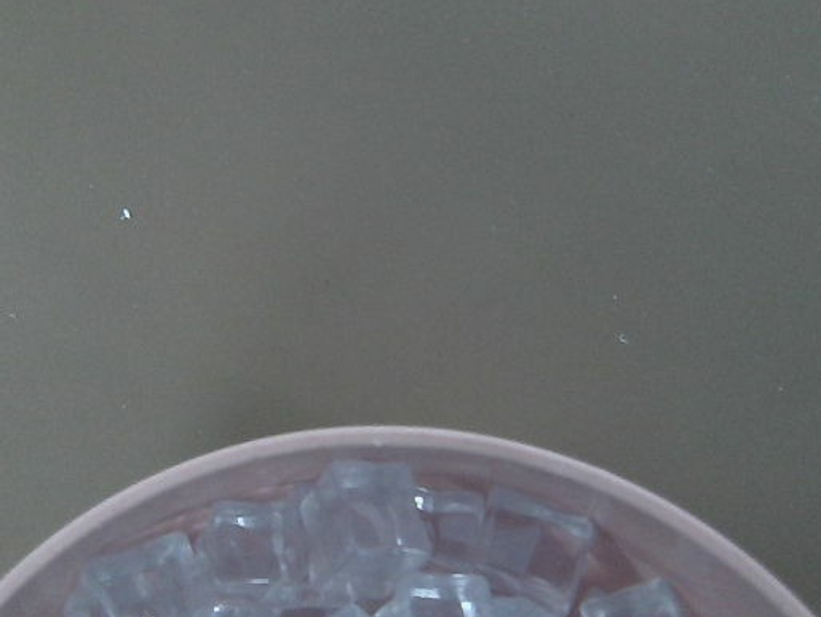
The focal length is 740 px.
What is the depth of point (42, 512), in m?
0.233
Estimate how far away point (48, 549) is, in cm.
13.2
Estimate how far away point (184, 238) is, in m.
0.234
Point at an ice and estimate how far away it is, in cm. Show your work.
Position in the image: (537, 547)
Endpoints: (484, 532), (582, 570)
Size in pixels = √((582 - 484)² + (570 - 532)²) = 105 px
True size ≈ 2.2 cm
Distance = focal length · true size / size in pixels = 740 · 2.2 / 105 = 15.5 cm
